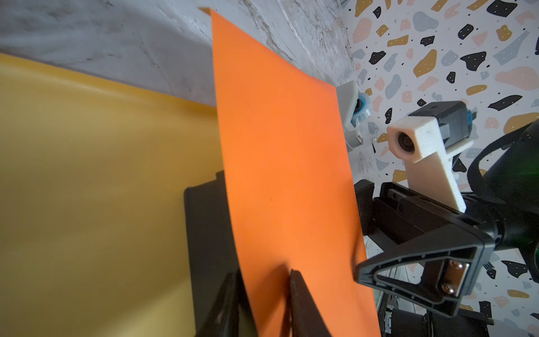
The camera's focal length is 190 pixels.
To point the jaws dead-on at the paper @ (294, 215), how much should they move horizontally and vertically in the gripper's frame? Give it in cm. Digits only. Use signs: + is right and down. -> +1.5, -2.6
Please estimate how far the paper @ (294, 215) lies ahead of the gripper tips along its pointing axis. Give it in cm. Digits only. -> 1.7
